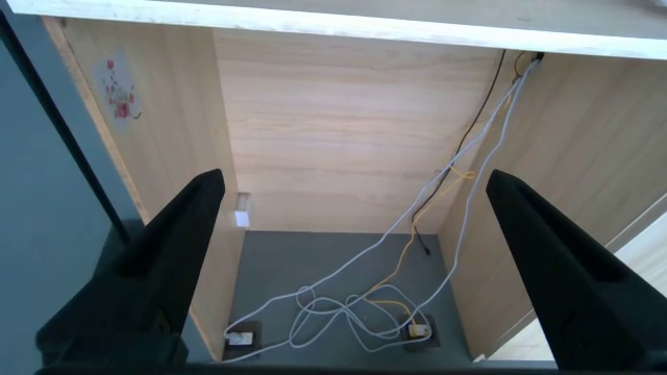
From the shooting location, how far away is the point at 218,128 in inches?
32.37

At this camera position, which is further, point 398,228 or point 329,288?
point 398,228

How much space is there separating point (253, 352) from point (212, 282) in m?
0.30

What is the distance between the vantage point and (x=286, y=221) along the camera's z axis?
121.3 centimetres

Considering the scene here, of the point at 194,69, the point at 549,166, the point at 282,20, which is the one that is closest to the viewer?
the point at 282,20

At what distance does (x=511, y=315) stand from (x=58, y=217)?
1.52 m

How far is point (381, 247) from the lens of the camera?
1.24 metres

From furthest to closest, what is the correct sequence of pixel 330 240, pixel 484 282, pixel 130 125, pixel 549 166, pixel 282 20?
pixel 330 240, pixel 484 282, pixel 549 166, pixel 130 125, pixel 282 20

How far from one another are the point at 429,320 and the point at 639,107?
784 mm

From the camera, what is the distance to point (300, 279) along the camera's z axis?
114.4 centimetres

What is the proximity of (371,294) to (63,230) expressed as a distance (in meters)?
1.12

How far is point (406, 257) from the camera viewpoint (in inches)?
48.15

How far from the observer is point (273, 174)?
105.2cm

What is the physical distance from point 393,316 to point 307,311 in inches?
10.53

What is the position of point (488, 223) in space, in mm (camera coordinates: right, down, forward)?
(428, 73, 972)

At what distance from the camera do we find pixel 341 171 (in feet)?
3.48

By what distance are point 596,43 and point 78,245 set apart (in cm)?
150.0

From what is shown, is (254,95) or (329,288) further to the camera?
(329,288)

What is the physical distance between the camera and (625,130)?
0.58 m

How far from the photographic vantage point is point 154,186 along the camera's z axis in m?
0.50

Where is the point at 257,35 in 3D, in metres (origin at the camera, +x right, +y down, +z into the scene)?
(-0.167, -0.353, 0.759)

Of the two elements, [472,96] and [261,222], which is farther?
[261,222]

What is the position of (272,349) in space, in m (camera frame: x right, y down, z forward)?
(-0.179, 0.440, 1.012)
